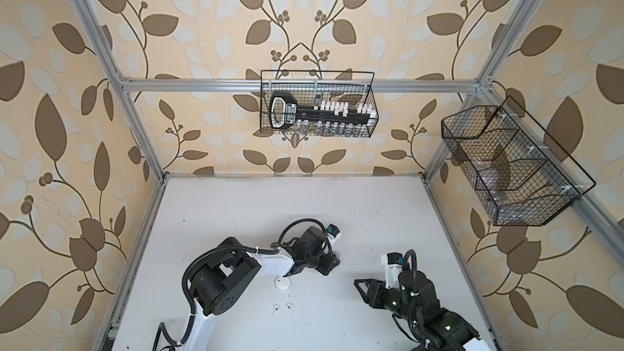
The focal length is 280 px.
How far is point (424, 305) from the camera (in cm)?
58.4
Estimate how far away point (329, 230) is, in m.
0.852
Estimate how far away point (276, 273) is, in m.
0.678
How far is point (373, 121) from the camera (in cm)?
85.0
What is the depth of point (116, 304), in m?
0.926
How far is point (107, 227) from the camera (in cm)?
91.2
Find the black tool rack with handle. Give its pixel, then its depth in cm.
(285, 111), 84.7 cm
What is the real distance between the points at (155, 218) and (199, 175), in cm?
26.9
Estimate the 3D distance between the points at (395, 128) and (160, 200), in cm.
98.4
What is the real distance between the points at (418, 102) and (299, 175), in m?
0.529
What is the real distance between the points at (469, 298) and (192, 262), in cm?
87.2
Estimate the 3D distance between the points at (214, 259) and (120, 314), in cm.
54.5
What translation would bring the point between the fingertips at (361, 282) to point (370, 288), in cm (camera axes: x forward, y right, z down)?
-8.7, -0.2, -0.8
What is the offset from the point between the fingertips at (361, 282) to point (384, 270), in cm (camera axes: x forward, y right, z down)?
-8.2, 3.4, -5.3
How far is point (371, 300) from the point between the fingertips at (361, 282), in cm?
10.8
